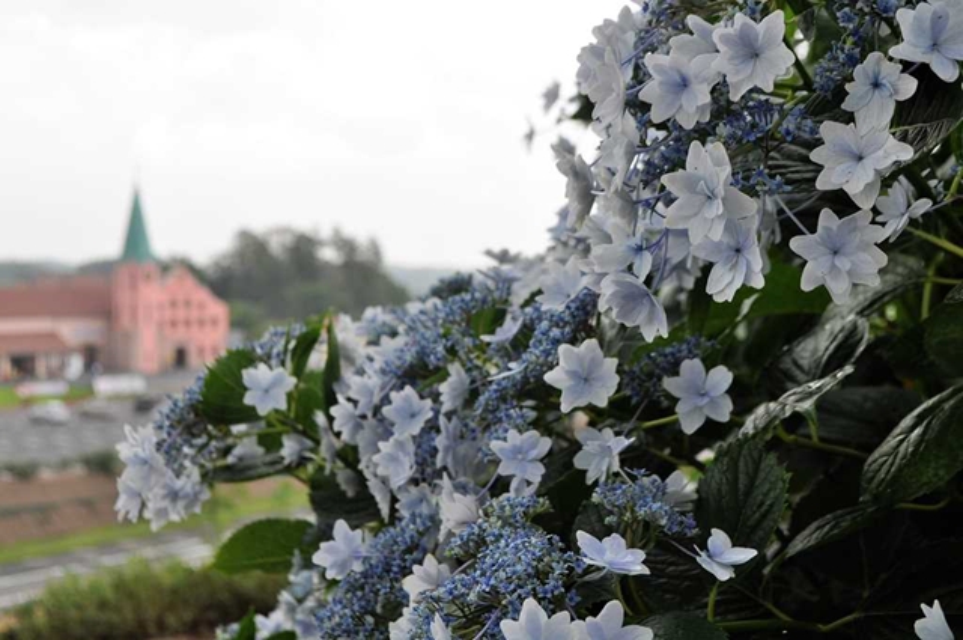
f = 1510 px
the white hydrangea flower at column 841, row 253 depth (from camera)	77.6 centimetres
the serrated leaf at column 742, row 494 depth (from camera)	80.7 centimetres
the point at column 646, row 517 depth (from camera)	79.0 centimetres
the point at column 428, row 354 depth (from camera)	86.2 centimetres
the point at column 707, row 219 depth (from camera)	77.7 centimetres
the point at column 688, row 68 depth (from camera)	77.8 centimetres
